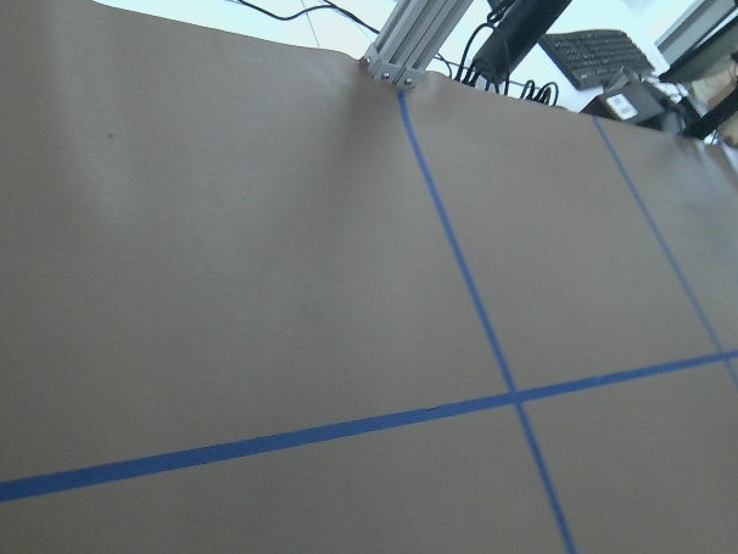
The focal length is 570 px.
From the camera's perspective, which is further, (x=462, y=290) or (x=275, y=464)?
(x=462, y=290)

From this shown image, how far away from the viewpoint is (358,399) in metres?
0.42

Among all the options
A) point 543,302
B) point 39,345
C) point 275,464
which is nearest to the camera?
point 39,345

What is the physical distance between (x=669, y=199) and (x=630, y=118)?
25.4cm

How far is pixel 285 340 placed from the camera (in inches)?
16.21

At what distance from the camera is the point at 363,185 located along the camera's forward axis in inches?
21.19

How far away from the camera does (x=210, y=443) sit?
34.9 cm

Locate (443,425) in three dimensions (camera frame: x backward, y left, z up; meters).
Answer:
(-0.443, -0.059, -0.117)

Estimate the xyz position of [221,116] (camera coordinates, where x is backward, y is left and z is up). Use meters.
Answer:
(-0.493, 0.128, 0.140)

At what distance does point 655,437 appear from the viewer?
22.21 inches

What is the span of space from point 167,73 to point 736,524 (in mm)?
692

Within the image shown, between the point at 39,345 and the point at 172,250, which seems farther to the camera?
the point at 172,250

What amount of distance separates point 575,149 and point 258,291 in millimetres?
561

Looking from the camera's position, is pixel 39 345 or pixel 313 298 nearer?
pixel 39 345

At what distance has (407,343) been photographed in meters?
0.47

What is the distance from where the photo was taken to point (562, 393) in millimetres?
528

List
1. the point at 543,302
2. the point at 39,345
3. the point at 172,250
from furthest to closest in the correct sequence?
the point at 543,302 → the point at 172,250 → the point at 39,345

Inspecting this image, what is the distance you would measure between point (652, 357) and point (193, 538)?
526 mm

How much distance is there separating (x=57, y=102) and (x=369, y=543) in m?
0.38

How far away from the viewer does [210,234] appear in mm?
426

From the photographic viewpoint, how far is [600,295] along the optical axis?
2.109ft

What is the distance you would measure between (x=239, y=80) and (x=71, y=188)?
0.20 m

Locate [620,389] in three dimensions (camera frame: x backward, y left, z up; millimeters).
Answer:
(-575, -257, -115)
